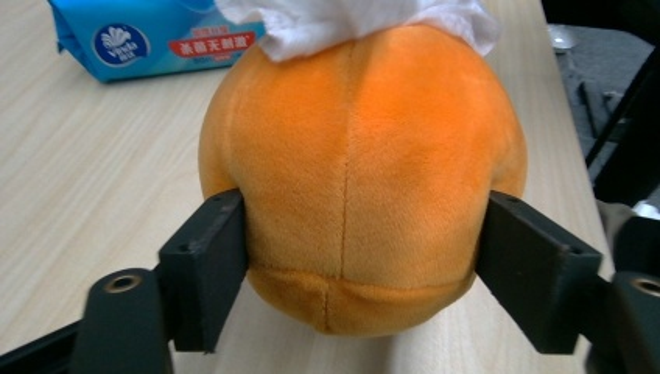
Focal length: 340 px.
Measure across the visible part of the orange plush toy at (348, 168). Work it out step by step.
True size ≈ 9.3 cm
Opposite edges: (201, 169), (525, 167)
Apparent size = √((525 - 201)² + (169 - 167)²) = 324 px
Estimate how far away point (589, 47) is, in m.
1.401
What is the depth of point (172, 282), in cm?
6.5
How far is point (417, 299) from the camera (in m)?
0.077
